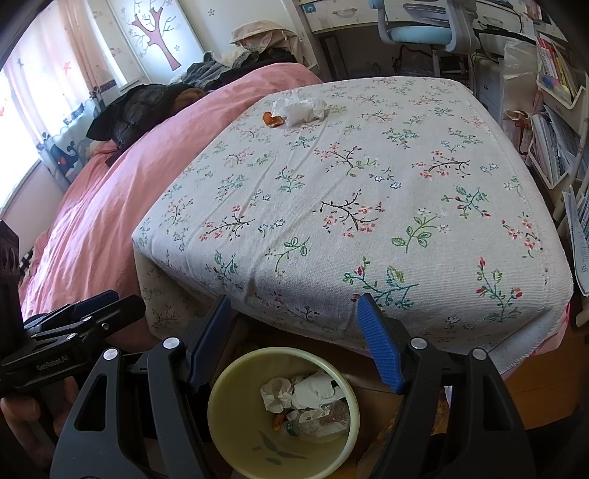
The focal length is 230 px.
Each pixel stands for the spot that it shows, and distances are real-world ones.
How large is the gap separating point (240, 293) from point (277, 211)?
83mm

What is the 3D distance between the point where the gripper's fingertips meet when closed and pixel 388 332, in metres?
0.063

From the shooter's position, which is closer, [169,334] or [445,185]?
[445,185]

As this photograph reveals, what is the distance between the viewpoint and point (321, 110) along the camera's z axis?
30.7 cm

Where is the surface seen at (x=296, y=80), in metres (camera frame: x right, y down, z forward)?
(0.013, -0.541, 0.634)

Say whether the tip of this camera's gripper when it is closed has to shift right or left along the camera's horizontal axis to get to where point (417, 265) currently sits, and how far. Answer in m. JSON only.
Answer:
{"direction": "right", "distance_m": 0.075}

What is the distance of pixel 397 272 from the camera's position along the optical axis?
0.415 feet

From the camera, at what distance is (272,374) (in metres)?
0.365

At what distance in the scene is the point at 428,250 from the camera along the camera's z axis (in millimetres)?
127

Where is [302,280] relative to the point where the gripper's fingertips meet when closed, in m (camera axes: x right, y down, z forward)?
(0.005, -0.009, 0.023)

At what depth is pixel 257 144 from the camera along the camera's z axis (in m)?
0.324

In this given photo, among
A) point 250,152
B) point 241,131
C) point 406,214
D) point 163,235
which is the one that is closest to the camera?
point 406,214

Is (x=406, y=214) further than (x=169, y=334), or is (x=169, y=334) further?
(x=169, y=334)

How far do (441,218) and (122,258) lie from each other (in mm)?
402

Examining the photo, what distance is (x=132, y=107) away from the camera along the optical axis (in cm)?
75.8

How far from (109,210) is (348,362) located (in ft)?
1.855

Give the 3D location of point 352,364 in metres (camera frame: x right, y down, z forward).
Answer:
(0.128, 0.269, 0.424)

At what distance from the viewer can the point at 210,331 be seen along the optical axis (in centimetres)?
8.1

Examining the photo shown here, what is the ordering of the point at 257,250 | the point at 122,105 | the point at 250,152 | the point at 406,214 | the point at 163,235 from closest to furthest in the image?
the point at 406,214
the point at 257,250
the point at 163,235
the point at 250,152
the point at 122,105

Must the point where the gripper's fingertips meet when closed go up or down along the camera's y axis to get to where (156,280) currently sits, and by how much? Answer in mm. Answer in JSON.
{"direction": "down", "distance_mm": 29}

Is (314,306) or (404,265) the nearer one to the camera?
(404,265)

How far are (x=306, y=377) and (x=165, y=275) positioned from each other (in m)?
0.332

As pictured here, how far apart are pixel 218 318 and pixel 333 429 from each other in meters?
0.403

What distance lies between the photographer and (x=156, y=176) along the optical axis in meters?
0.358

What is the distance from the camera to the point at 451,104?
242mm

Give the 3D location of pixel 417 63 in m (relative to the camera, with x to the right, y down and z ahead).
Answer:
(0.825, -1.168, 0.986)
